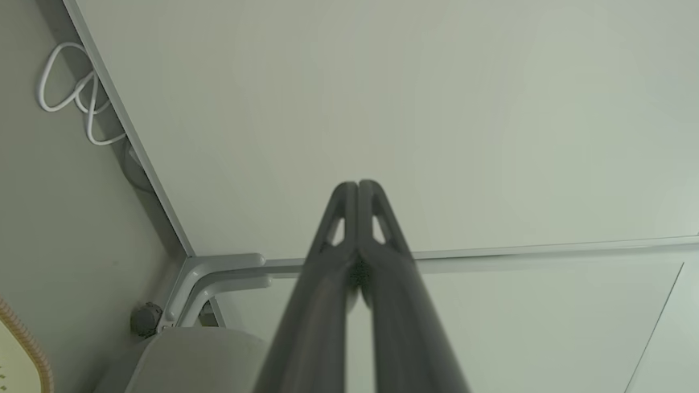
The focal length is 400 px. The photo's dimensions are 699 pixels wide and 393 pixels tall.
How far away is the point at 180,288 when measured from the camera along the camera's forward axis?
0.92 metres

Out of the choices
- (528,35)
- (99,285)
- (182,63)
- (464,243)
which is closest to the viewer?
(528,35)

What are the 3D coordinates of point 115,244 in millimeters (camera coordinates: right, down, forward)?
(-464, 95, 808)

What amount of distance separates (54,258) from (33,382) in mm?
270

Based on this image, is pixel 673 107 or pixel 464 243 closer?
pixel 673 107

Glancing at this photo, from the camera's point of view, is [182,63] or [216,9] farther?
[182,63]

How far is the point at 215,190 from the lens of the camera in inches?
32.95

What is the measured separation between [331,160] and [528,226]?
456mm

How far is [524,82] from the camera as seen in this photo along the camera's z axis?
25.59 inches

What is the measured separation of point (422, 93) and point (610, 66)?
0.32 meters

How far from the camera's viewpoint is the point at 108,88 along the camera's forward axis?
695 millimetres

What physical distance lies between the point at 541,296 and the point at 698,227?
0.38 m

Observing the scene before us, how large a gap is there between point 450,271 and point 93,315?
28.91 inches

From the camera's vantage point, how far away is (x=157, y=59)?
660mm

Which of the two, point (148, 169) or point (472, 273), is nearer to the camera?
point (148, 169)

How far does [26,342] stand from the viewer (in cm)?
42.7

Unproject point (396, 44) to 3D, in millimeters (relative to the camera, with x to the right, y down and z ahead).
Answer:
(79, -250, 625)

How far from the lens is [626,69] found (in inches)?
24.47

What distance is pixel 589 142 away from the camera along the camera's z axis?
71.3cm

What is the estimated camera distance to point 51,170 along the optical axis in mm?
658

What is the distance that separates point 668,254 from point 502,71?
2.018 ft

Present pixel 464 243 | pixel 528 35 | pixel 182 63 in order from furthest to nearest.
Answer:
1. pixel 464 243
2. pixel 182 63
3. pixel 528 35

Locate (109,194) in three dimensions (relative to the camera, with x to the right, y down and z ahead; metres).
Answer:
(-0.470, -0.004, 0.792)
